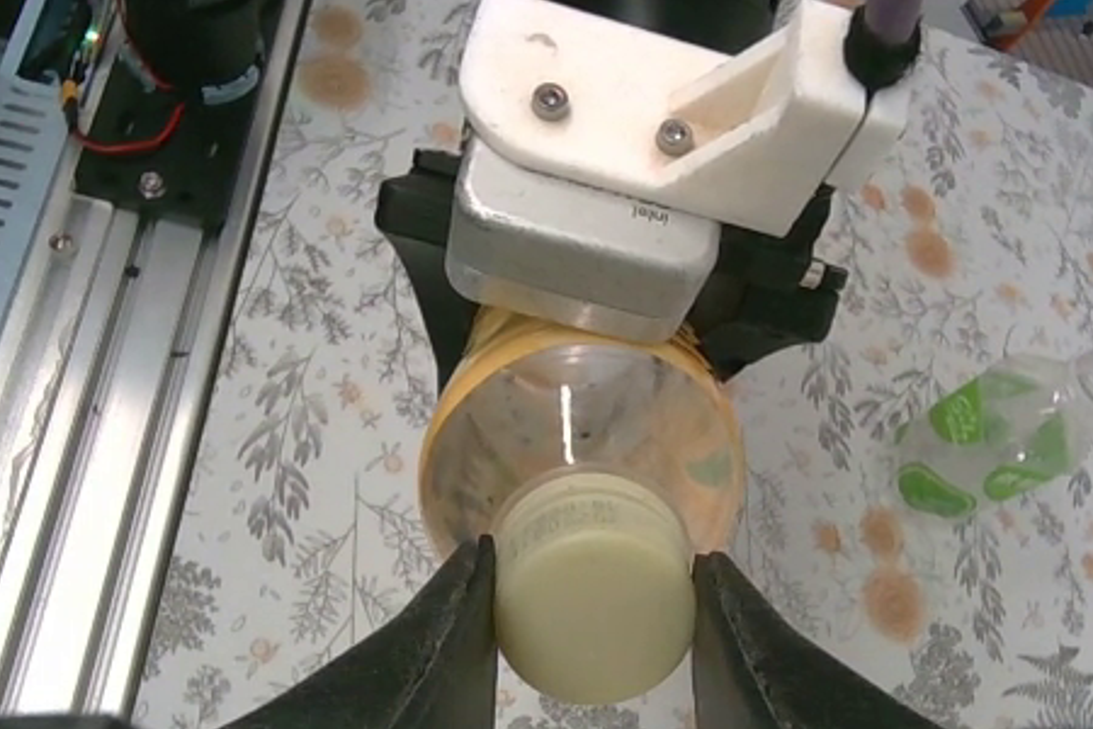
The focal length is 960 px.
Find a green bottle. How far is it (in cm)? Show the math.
Position in the image: (1014, 428)
Opposite edges: (997, 364), (1044, 481)
Apparent size = √((1044 − 997)² + (481 − 364)²) = 126 px
Real size ≈ 6.5 cm
Distance from the camera = focal length × real size / apparent size = 960 × 6.5 / 126 = 49.5 cm
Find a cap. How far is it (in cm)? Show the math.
Position in the image: (593, 596)
Opposite edges: (591, 472), (597, 702)
Apparent size = √((597 − 591)² + (702 − 472)²) = 230 px
Real size ≈ 3.5 cm
Distance from the camera = focal length × real size / apparent size = 960 × 3.5 / 230 = 14.6 cm
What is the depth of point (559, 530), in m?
0.136
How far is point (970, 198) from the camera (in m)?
0.704
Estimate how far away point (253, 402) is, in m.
0.459
